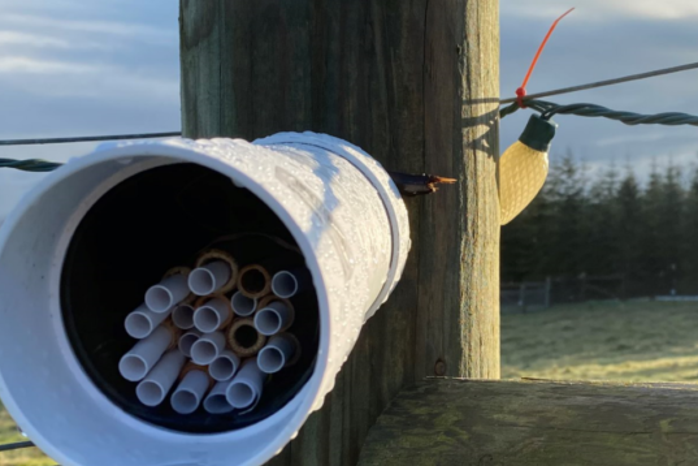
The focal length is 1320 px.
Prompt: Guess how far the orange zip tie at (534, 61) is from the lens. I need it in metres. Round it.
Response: Looks like 0.68 metres.

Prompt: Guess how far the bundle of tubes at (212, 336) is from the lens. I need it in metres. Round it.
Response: Looks like 0.49 metres.

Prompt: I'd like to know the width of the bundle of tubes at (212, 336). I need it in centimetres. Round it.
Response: Roughly 7 centimetres.

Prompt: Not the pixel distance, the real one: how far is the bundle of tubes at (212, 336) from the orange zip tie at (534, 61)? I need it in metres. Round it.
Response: It's about 0.28 metres.

